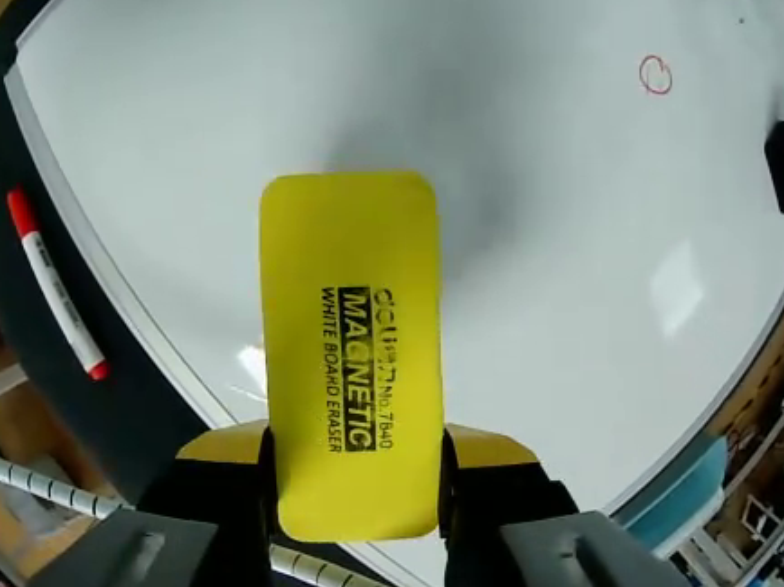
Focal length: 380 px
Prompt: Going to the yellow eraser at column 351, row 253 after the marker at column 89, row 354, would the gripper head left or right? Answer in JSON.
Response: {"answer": "right"}

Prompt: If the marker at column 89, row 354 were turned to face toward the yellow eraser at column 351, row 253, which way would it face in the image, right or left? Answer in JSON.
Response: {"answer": "right"}

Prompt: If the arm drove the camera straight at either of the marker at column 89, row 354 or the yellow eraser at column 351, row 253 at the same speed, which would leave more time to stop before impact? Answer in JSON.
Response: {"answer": "the marker"}

